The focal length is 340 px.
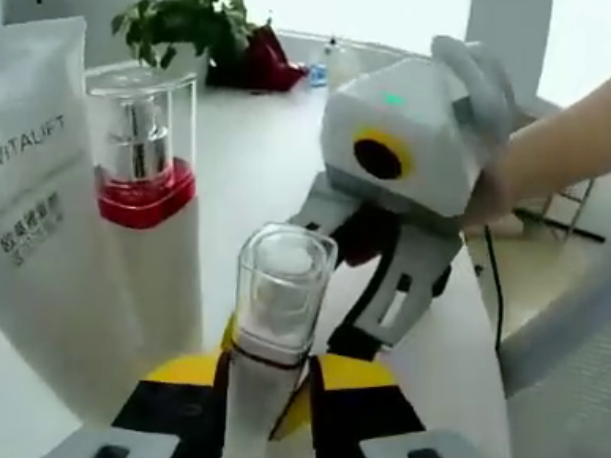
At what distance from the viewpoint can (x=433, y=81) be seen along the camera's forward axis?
0.121 m

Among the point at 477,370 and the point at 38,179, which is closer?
the point at 38,179

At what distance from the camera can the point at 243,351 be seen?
111 millimetres

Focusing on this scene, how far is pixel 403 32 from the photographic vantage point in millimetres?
1913

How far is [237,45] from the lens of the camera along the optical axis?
0.729 m

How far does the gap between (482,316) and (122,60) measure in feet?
9.499

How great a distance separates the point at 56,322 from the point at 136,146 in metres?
0.063

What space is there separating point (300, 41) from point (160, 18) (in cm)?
159.3

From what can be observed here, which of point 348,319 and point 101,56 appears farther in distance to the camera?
point 101,56

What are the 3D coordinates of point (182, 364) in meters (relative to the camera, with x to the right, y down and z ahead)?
(-0.041, 0.047, 0.102)

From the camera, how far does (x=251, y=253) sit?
0.345 ft

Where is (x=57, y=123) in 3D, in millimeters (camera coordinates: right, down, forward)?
(-62, -26, 64)

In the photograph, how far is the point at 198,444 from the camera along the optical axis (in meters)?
0.068

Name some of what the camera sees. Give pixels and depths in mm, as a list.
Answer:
- red-collared bottle (142, 180): 105 mm
- white revitalift tube (18, 204): 54 mm
- potted plant (187, 15): 636 mm
- small white pump bottle (273, 315): 104 mm

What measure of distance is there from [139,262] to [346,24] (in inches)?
91.28

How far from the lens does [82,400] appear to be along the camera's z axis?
0.297 ft

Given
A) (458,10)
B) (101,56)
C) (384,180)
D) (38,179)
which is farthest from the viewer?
(101,56)

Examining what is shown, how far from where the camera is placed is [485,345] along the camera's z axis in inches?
9.34
